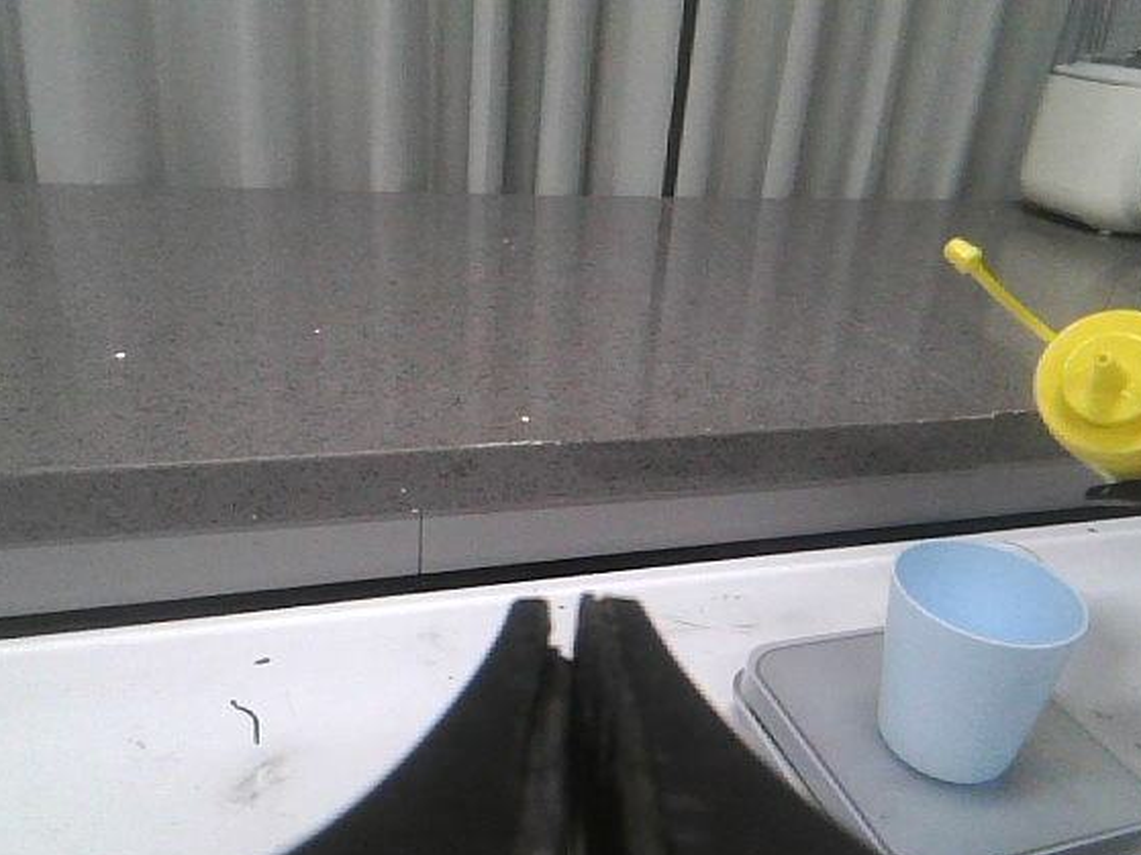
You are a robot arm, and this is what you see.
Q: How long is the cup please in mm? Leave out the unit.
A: 103
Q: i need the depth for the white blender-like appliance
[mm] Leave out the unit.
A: 1123
